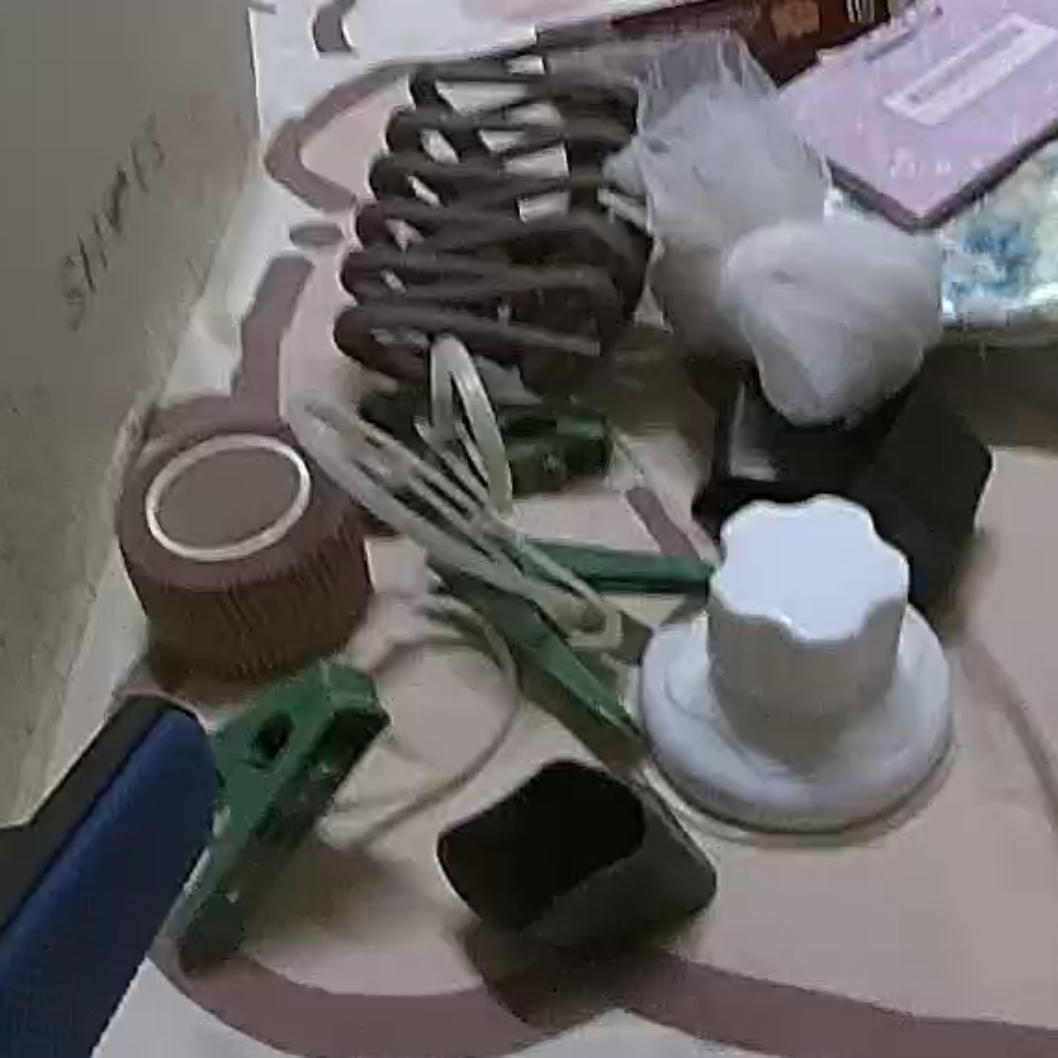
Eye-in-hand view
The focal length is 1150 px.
With x increasing rightward in the image, would sorting the list [the white knob-shaped cap near column 808, row 596, the lilac card near column 1016, row 51] by descending x leave it unchanged? Format: JSON
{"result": "no"}

Seen from the camera, in which direction would pushing the lilac card near column 1016, row 51 sideways first bring it nearer to the white knob-shaped cap near column 808, row 596: left or right? Format: JSON
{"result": "left"}

At a constant speed, which of the lilac card near column 1016, row 51 or the white knob-shaped cap near column 808, row 596 would the camera reach sooner if heading straight for it? Format: JSON
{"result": "the white knob-shaped cap"}

If the lilac card near column 1016, row 51 were picked up and set down right beside the white knob-shaped cap near column 808, row 596, would it have moved mostly toward the camera or away from the camera? Format: JSON
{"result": "toward the camera"}

